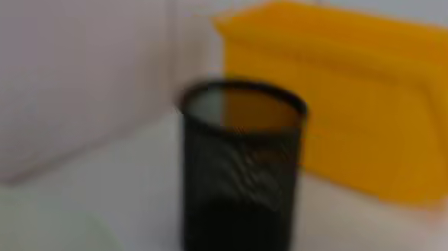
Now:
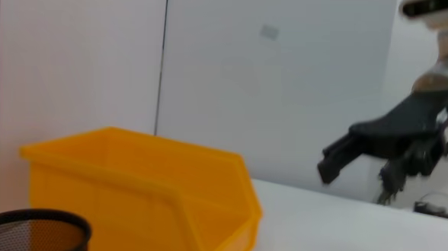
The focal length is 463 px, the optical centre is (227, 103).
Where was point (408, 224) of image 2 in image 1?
out of view
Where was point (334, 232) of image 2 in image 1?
out of view
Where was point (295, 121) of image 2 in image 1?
out of view
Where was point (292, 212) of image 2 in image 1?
out of view
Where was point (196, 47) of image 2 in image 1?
out of view
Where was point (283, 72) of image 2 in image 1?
out of view
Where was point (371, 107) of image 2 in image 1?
out of view
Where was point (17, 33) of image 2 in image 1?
out of view
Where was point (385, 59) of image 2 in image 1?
out of view
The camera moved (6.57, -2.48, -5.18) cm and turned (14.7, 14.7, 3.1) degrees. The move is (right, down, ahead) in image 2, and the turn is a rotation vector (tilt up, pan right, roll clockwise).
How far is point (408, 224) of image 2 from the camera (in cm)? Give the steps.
In image 1: out of view, so can't triangulate
Estimated depth ≈ 69.5 cm
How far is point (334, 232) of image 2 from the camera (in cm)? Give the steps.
In image 1: out of view, so can't triangulate
Estimated depth ≈ 63.9 cm
